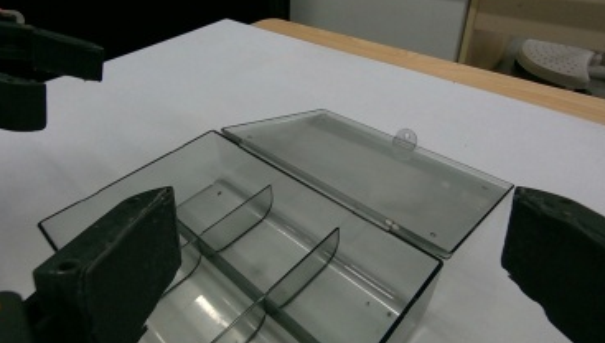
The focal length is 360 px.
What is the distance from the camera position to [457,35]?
134.1cm

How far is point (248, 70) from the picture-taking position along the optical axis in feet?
1.480

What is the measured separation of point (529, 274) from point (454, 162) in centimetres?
21.8

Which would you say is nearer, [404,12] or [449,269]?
[449,269]

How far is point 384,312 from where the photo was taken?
192mm

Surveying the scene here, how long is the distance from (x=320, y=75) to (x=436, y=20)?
114.9 centimetres

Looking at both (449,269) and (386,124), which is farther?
(386,124)

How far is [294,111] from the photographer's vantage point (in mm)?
365

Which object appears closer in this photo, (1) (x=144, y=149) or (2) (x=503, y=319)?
(2) (x=503, y=319)

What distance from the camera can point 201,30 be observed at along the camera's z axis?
582mm

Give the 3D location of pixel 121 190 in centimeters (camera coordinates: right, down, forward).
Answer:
(-11.4, 1.2, 22.7)

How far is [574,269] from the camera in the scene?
0.227 feet

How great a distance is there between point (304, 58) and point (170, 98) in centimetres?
17.4

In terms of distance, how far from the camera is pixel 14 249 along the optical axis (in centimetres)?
24.7

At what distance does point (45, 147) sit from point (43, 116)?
0.224 m

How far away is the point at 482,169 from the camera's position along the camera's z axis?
10.95 inches

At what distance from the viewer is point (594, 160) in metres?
0.276

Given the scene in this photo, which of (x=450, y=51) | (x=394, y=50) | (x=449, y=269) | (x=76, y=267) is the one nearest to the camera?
(x=76, y=267)

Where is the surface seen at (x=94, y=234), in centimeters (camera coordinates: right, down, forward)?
(-3.8, 1.2, 6.6)

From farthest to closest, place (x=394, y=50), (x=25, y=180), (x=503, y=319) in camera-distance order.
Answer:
(x=394, y=50) → (x=25, y=180) → (x=503, y=319)

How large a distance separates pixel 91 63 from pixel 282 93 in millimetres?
199

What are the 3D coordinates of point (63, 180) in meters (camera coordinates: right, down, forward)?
(-0.202, 0.008, 0.304)

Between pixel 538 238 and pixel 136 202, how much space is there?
0.291 ft
